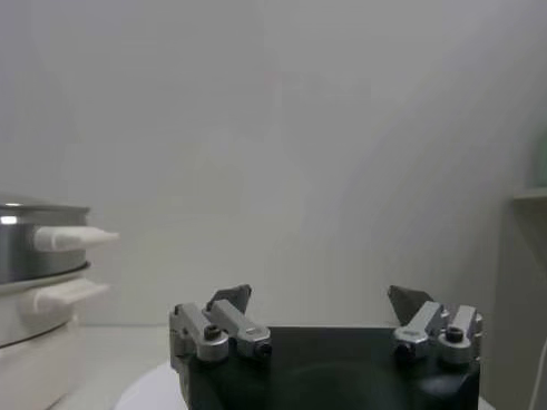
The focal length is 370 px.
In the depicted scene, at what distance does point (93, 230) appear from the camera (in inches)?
16.97

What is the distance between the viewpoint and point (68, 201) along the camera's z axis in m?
0.73

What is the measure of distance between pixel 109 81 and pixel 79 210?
39.6 centimetres

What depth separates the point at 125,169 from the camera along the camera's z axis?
0.73 m

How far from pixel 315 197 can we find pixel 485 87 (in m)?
0.48

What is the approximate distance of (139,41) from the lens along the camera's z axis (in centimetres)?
73.9

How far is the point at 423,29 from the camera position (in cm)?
78.7

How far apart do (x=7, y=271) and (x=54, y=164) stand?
436 mm

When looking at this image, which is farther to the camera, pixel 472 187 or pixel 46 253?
pixel 472 187

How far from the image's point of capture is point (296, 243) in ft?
2.48

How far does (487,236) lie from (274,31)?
2.149 feet

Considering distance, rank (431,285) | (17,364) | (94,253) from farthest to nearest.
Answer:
(431,285) → (94,253) → (17,364)

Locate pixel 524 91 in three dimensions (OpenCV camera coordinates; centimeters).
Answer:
(59.3, -26.8, 81.1)

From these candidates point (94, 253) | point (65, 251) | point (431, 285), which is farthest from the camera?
point (431, 285)

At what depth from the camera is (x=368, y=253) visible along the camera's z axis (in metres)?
0.77

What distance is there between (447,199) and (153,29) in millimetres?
714

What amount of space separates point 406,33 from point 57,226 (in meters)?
0.76

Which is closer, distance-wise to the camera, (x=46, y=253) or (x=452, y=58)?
(x=46, y=253)

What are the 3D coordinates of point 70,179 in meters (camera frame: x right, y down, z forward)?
(-0.385, -0.048, 0.728)

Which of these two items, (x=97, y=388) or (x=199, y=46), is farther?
(x=199, y=46)

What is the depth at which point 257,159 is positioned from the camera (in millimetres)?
752

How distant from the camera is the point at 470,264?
796 millimetres

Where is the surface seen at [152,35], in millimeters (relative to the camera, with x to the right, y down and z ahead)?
(-238, -335, 740)
